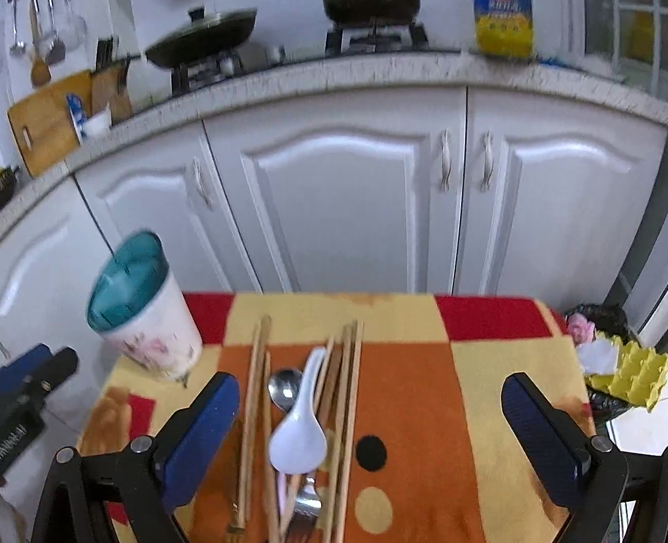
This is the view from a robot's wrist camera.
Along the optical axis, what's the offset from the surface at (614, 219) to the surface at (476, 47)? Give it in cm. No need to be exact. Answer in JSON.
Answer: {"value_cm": 25}
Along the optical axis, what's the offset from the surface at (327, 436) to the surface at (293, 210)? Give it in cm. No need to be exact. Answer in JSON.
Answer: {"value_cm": 33}
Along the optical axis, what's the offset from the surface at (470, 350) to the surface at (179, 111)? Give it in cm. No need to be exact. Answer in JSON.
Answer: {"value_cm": 15}
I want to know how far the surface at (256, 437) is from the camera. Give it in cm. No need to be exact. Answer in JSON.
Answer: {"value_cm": 27}
